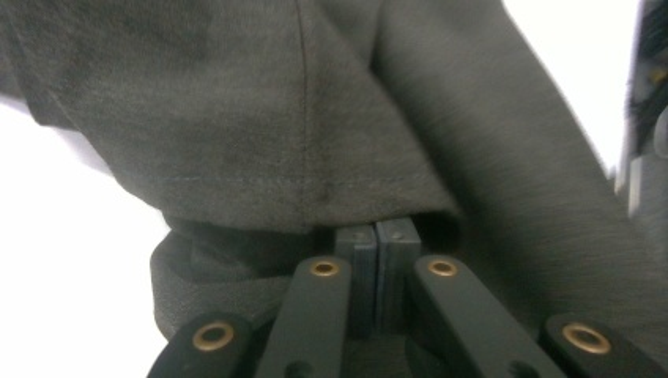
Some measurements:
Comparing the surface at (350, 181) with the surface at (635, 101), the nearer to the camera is the surface at (350, 181).
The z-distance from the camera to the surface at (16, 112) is 16.3 cm.
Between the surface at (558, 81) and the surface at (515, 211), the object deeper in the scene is the surface at (558, 81).
